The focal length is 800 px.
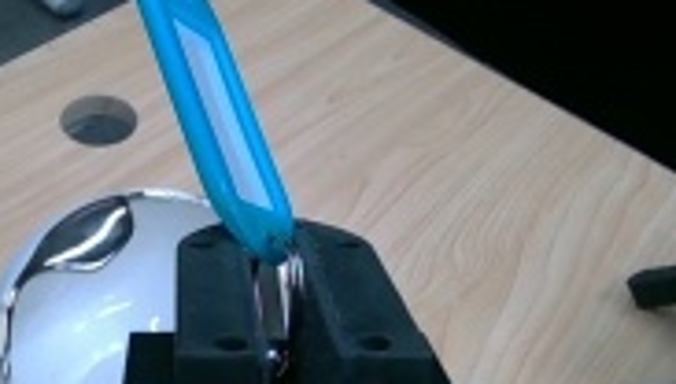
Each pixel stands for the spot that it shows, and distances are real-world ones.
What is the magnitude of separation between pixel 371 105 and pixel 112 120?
0.580 feet

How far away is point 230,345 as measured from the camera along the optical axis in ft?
0.27

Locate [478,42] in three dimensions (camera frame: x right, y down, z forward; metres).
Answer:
(0.277, -0.303, 1.744)

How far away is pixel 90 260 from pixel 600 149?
402 millimetres

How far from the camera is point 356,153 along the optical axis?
1.742ft

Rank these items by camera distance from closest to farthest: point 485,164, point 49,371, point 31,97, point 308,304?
point 308,304 < point 49,371 < point 31,97 < point 485,164

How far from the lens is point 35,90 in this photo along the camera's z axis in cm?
51.0

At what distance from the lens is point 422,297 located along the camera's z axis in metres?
0.46

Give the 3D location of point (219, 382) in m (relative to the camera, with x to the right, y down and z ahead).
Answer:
(-0.012, 0.019, 0.077)

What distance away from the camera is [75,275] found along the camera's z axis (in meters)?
0.31

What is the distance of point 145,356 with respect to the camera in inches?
3.47

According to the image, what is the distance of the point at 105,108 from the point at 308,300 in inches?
17.73

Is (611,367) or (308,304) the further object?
(611,367)

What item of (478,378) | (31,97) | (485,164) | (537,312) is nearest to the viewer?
(478,378)

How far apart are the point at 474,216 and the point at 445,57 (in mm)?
157

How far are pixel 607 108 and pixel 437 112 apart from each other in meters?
1.14

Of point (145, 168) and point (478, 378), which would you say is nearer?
point (478, 378)

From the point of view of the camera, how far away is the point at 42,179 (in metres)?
0.46

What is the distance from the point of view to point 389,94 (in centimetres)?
58.0

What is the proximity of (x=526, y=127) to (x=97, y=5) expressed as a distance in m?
1.31

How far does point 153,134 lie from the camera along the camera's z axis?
50.6 cm

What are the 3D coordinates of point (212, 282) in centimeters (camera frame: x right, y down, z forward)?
(-1.5, 1.1, 9.2)
